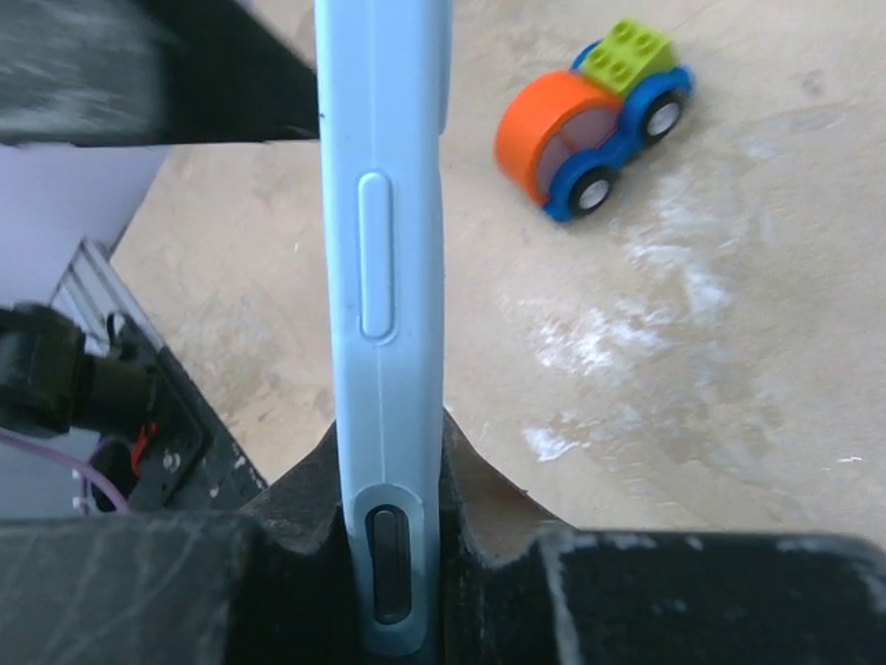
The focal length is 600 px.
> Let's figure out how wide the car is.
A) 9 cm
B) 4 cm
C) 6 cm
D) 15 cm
C
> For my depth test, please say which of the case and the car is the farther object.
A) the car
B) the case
A
